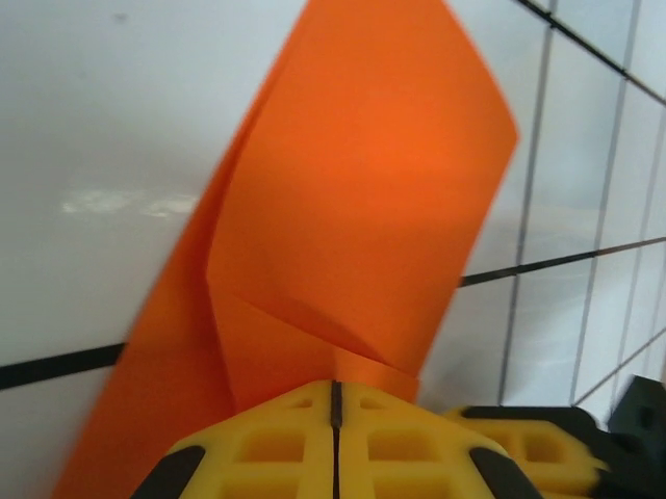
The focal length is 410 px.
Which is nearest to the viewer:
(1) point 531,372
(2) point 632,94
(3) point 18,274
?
(3) point 18,274

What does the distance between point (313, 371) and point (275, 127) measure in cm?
6.1

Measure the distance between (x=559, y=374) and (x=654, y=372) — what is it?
0.940 feet

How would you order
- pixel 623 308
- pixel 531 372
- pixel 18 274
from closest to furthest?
pixel 18 274 < pixel 531 372 < pixel 623 308

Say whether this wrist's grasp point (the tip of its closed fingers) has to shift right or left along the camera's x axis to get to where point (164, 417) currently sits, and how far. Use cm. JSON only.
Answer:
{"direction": "left", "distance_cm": 3.5}

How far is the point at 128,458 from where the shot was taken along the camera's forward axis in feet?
0.26

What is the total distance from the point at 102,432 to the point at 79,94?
6.0 centimetres

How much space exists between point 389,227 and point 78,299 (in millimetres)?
78

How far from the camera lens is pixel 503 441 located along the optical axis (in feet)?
0.40

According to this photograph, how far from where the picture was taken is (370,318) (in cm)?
11.9

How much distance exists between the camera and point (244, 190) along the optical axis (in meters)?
0.09

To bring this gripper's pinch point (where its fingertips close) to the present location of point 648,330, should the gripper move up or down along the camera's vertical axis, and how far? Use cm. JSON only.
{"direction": "down", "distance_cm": 3.8}

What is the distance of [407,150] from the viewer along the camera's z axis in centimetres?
11.7

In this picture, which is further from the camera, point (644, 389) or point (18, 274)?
point (644, 389)

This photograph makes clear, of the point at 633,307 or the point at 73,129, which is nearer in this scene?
the point at 73,129

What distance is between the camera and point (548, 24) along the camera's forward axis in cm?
15.9

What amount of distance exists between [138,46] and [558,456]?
0.14 meters

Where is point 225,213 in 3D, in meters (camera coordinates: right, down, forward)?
(-0.022, -0.008, 0.084)

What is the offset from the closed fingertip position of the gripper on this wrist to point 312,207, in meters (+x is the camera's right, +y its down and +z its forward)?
(-0.006, -0.045, 0.005)

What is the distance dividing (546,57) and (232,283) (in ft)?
0.51

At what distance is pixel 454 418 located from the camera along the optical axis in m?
0.13

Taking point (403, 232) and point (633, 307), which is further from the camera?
point (633, 307)

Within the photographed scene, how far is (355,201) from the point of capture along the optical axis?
107mm

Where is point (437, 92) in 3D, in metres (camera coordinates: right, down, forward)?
(0.032, -0.047, 0.121)

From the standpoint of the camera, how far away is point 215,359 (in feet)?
0.29

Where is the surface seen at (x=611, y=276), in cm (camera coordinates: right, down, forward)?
(18.5, 1.6, 26.9)

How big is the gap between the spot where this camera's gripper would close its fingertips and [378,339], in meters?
0.03
